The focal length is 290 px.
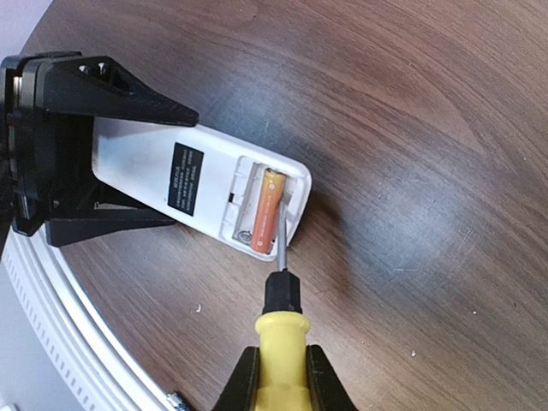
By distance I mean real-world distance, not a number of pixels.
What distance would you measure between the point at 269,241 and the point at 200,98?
11.5 centimetres

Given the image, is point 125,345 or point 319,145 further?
point 125,345

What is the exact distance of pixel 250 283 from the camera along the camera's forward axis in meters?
0.169

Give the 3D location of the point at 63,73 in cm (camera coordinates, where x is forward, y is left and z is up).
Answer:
(9.1, 9.1, 5.5)

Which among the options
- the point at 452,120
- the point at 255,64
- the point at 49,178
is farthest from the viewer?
the point at 255,64

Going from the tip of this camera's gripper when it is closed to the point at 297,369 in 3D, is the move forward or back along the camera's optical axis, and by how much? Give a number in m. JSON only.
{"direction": "back", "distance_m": 0.017}

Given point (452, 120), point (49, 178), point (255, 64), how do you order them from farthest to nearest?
point (255, 64)
point (452, 120)
point (49, 178)

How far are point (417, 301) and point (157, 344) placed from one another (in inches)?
7.11

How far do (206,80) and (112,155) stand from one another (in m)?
0.086

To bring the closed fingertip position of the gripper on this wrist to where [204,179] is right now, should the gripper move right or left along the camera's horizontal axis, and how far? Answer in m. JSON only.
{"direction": "left", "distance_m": 0.037}

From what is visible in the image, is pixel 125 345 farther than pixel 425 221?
Yes

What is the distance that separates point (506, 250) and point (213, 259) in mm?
178

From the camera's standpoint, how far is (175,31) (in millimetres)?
204

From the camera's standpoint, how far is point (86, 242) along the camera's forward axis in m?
0.215

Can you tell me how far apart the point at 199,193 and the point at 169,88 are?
110mm

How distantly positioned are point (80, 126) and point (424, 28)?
8.79 inches

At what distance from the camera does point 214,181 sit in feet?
0.448

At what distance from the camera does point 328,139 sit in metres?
0.163

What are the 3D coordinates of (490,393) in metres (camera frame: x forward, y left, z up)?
(0.121, -0.134, -0.120)

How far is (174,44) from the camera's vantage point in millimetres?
203

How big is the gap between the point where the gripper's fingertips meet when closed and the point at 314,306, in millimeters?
69

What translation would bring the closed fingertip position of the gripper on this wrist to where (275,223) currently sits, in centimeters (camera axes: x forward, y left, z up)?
(4.8, 0.3, 4.5)

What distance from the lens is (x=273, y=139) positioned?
0.172 meters

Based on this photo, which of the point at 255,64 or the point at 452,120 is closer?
the point at 452,120

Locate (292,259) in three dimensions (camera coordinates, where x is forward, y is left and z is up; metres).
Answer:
(0.164, -0.008, -0.032)

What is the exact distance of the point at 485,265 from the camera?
0.133 metres

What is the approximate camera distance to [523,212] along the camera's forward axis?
127 mm
